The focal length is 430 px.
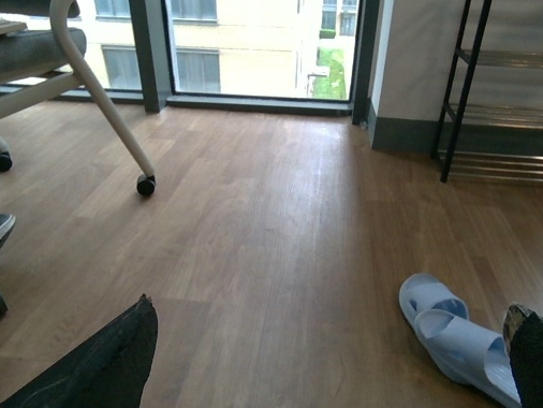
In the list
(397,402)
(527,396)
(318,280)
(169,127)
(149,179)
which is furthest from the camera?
(169,127)

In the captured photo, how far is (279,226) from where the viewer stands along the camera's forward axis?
1048mm

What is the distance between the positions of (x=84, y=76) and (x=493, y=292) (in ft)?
2.98

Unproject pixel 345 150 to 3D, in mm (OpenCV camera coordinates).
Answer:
(255, -182, 1485)

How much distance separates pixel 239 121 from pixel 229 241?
2.852 ft

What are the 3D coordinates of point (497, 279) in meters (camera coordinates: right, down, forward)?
(0.468, 0.157, 0.858)

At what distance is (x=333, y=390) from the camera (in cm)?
63.9

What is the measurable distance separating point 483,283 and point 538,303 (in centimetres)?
10.2

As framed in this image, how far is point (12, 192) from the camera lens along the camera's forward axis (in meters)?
1.21

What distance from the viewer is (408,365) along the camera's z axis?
0.68 m

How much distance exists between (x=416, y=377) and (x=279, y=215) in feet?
1.79

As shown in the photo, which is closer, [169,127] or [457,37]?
[457,37]

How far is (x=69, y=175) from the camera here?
130.7 centimetres

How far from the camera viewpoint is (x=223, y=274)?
0.88m

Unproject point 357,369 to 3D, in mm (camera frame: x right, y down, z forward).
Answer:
(139, 268, 673)

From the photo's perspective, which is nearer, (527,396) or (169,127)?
(527,396)

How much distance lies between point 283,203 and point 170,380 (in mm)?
595

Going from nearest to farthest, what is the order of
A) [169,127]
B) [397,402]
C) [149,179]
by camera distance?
[397,402], [149,179], [169,127]

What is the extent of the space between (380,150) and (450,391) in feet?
3.21

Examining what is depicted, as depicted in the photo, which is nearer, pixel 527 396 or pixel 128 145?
pixel 527 396

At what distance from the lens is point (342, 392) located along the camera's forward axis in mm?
635

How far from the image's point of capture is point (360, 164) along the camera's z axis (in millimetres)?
1374

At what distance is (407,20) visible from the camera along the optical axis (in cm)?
128.5
